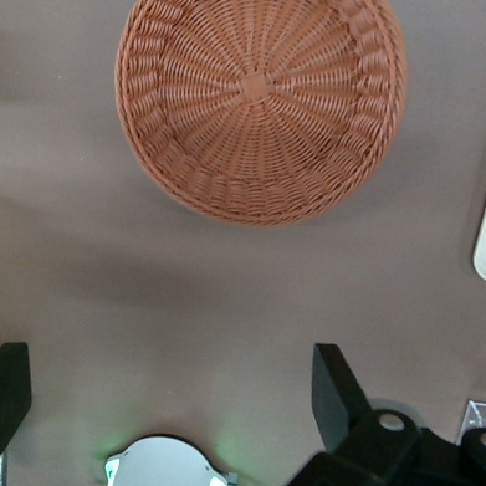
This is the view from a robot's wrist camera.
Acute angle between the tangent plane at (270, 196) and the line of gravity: 38°
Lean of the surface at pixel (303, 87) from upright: 88°
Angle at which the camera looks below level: 65°
